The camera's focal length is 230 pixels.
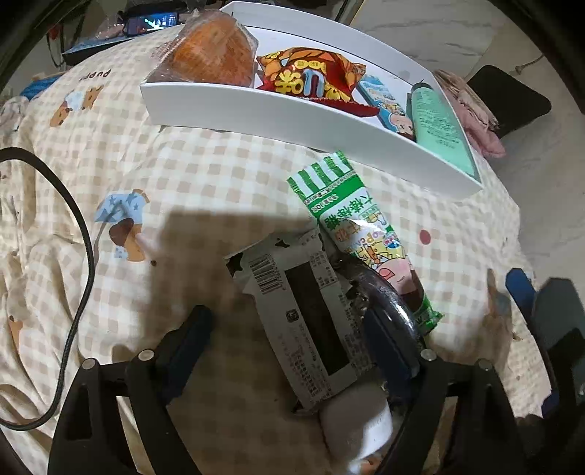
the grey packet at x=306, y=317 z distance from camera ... 0.103 m.
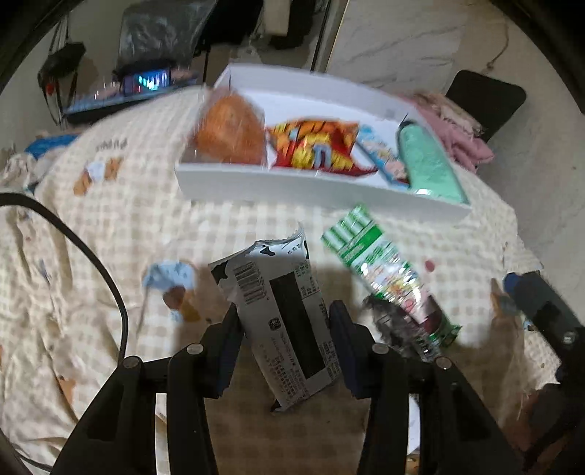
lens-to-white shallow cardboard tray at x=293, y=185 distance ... 0.151 m.
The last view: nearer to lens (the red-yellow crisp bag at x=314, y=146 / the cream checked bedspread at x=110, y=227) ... The red-yellow crisp bag.
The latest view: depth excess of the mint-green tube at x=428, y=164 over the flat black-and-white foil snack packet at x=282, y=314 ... 0.078 m.
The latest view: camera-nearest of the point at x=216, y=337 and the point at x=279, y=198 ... The point at x=216, y=337.
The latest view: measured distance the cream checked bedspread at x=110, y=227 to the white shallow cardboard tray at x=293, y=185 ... 0.179 m.
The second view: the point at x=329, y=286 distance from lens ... 0.148 m.
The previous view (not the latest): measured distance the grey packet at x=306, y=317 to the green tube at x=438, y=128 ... 0.191 m.
